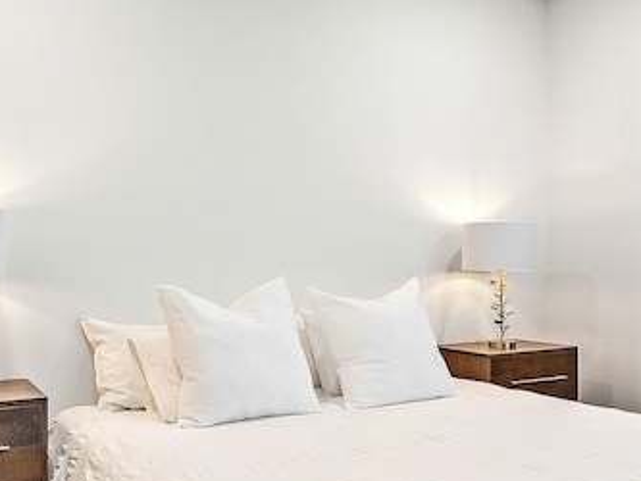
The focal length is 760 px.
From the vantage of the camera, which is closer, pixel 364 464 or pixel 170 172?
pixel 364 464

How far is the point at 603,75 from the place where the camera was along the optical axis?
178 inches

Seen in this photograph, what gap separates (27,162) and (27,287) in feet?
1.69

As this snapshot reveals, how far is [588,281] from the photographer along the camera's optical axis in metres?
4.55

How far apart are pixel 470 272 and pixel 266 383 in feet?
6.47

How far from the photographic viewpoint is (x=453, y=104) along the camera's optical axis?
445cm

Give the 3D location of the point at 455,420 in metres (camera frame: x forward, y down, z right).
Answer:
(2.69, 0.65, 0.49)

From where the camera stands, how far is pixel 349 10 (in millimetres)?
4085

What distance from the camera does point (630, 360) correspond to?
4.24m

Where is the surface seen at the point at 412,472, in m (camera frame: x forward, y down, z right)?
(2.00, 0.62, 0.25)

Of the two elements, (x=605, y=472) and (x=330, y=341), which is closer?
(x=605, y=472)

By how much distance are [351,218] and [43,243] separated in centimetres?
153

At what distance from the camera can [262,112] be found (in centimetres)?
378

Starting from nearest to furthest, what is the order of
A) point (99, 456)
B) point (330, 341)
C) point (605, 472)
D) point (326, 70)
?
point (605, 472)
point (99, 456)
point (330, 341)
point (326, 70)

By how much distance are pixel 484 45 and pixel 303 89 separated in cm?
130

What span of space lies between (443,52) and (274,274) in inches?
65.5

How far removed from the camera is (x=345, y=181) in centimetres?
402

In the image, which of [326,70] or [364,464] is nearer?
[364,464]

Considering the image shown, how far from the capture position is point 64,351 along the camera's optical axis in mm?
3258

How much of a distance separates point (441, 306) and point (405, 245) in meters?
0.44

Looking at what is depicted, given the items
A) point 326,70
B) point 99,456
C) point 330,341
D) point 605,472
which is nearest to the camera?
point 605,472

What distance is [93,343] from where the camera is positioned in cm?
325

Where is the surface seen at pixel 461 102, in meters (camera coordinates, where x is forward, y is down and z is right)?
(4.48, -0.78, 0.81)
